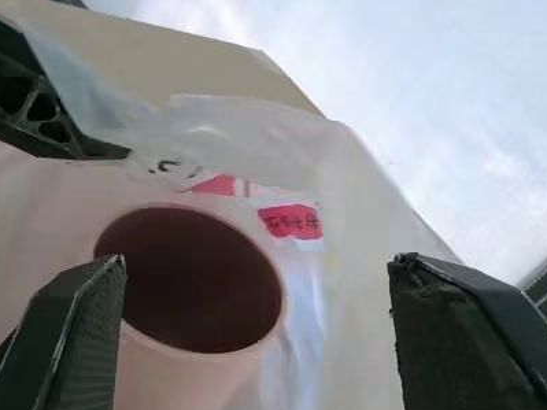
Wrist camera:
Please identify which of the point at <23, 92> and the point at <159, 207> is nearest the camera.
the point at <23, 92>
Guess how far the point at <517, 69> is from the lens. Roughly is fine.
approximately 0.71 meters
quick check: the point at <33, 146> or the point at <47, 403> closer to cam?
the point at <47, 403>
